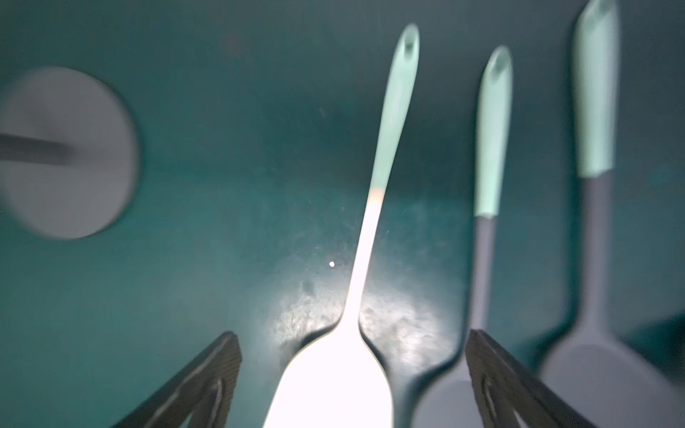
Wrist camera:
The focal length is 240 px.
L/R offset from the jaws to the kitchen utensil rack at x=67, y=152: Left by 10.2 inches.
forward distance from the jaw tips along the gripper's axis to the cream spatula at x=356, y=281: 3.7 inches.
the kitchen utensil rack at x=67, y=152 forward distance from tips along the gripper's axis: 5.9 inches.
